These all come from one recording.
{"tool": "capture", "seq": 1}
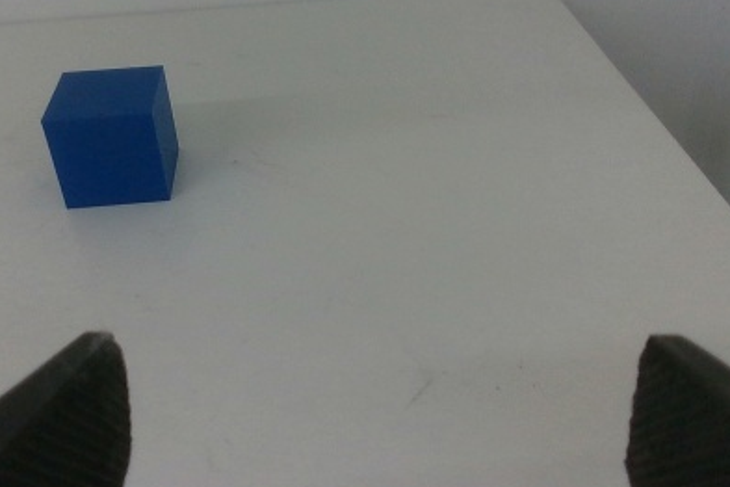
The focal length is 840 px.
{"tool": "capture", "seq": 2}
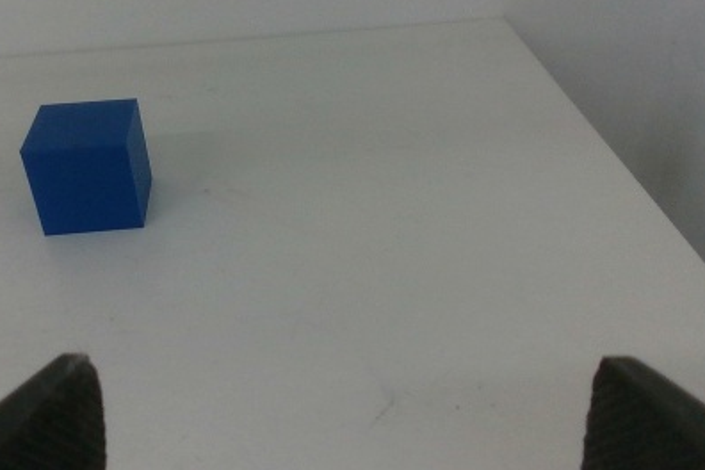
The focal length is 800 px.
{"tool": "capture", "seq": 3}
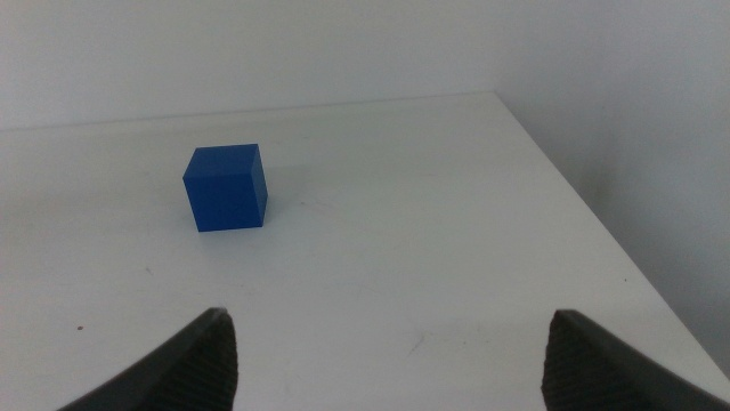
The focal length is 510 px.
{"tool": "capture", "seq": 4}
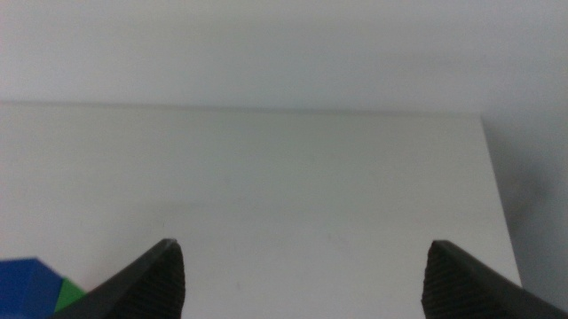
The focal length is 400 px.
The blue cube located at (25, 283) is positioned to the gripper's left.
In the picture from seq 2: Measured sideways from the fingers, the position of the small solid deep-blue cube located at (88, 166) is 4 in left.
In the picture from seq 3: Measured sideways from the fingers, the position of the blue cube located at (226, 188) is 4 in left.
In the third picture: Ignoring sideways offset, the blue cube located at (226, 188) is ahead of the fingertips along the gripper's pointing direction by 11 in.
